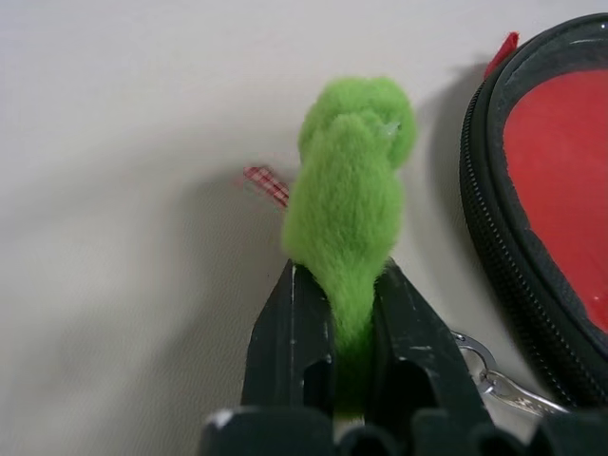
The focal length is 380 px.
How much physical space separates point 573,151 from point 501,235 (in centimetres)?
6.1

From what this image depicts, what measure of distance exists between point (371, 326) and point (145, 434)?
0.059 meters

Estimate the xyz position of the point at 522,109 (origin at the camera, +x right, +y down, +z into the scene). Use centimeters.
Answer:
(8.1, -4.5, 13.8)

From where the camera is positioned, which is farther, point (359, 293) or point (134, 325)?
point (134, 325)

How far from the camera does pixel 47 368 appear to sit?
90mm

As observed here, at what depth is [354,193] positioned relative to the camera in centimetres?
6.5

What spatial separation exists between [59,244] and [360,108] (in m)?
0.092

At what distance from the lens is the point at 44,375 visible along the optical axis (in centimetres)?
8.9

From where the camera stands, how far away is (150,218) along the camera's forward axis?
0.369 ft

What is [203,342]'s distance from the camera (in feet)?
0.313

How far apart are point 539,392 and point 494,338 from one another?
0.66 inches

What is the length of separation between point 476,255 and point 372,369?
68 millimetres

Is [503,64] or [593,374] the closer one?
[593,374]

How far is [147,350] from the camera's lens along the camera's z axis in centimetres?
9.4

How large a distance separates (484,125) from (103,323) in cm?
12.4

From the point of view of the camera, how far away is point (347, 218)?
0.065 m

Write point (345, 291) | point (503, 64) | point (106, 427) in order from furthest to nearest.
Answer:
point (503, 64) > point (106, 427) > point (345, 291)

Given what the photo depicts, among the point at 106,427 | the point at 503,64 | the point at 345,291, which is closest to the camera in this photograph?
the point at 345,291

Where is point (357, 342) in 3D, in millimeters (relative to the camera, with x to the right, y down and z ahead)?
(9, 19, 64)

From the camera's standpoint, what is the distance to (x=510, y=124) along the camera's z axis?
0.134 meters

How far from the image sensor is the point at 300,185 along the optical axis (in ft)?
0.235

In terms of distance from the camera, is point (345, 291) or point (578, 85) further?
point (578, 85)

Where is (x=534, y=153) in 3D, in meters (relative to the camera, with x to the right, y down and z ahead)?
(0.081, -0.027, 0.130)
